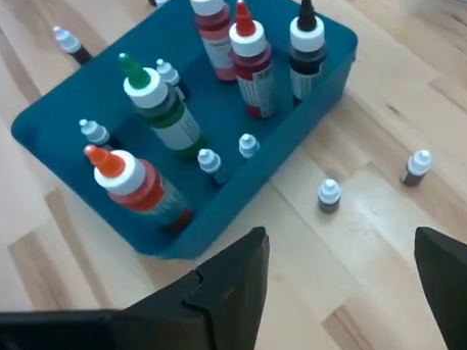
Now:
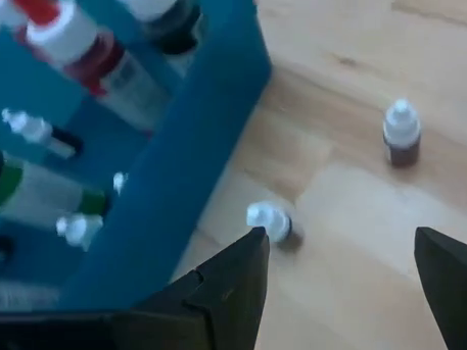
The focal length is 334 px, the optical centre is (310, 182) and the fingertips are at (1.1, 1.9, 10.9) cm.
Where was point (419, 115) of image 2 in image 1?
[431, 160]
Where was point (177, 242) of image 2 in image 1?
[253, 186]
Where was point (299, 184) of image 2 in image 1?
[344, 175]
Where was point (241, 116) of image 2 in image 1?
[317, 120]
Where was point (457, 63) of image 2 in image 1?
[459, 136]
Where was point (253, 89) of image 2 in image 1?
[329, 105]
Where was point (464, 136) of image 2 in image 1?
[449, 180]
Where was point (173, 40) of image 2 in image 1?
[304, 65]
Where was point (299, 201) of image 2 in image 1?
[341, 185]
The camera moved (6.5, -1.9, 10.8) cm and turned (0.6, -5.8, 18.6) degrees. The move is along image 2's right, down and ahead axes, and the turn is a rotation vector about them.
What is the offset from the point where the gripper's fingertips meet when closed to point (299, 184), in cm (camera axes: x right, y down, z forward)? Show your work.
In image 1: (344, 175)
Lens distortion: small
Corrected for the turn = (344, 175) rotated by (-0.6, 5.8, -18.6) degrees = (374, 162)
Shift in x = 374 − 299 = 75 px
Pixels from centre = 374 − 310 = 64 px
Depth = (focal length × move right − pixels from centre × move ahead) / shift = (334 × 6.5 − 64 × 10.8) / 75 = (2171 − 691.2) / 75 = 1479.8 / 75 = 19.7 cm
Right of the camera = (x − centre x) × depth / focal length = (299 − 310) × 19.7 / 334 = -0.6 cm
Down from the camera = (y − centre y) × depth / focal length = (184 − 182) × 19.7 / 334 = 0.1 cm
From the fingertips = (right, down, depth) − fingertips = (-0.6, 0.1, 19.7) − (1.1, 1.9, 10.9) = (-1.7, -1.8, 8.8) cm
Between the fingers? no
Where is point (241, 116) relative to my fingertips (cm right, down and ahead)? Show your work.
In image 1: (317, 120)
Lens distortion: small
Corrected for the turn = (317, 120) rotated by (-0.6, 5.8, -18.6) degrees = (331, 119)
Shift in x = 331 − 241 = 90 px
Pixels from centre = 331 − 310 = 21 px
Depth = (focal length × move right − pixels from centre × move ahead) / shift = (334 × 6.5 − 21 × 10.8) / 90 = (2171 − 226.8) / 90 = 1944.2 / 90 = 21.6 cm
Right of the camera = (x − centre x) × depth / focal length = (241 − 310) × 21.6 / 334 = -4.5 cm
Down from the camera = (y − centre y) × depth / focal length = (116 − 182) × 21.6 / 334 = -4.3 cm
From the fingertips = (right, down, depth) − fingertips = (-4.5, -4.3, 21.6) − (1.1, 1.9, 10.9) = (-5.6, -6.2, 10.7) cm
Between the fingers? no
